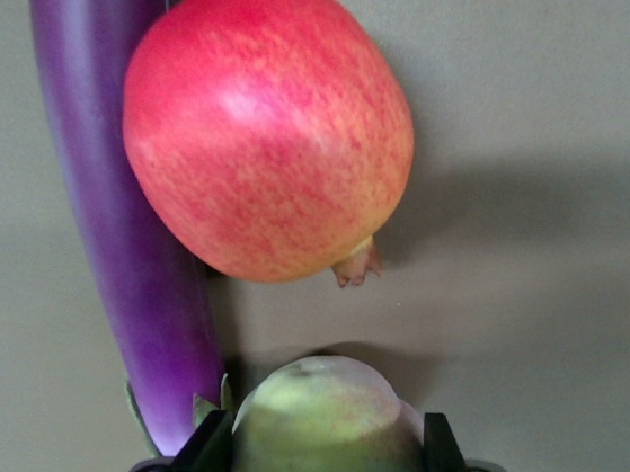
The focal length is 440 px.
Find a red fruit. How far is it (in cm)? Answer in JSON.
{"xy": [269, 130], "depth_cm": 9.5}
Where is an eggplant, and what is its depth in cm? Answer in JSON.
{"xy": [149, 278], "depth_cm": 14.4}
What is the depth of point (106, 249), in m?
0.139
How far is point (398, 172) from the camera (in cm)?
11.3
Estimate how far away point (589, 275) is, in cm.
16.3
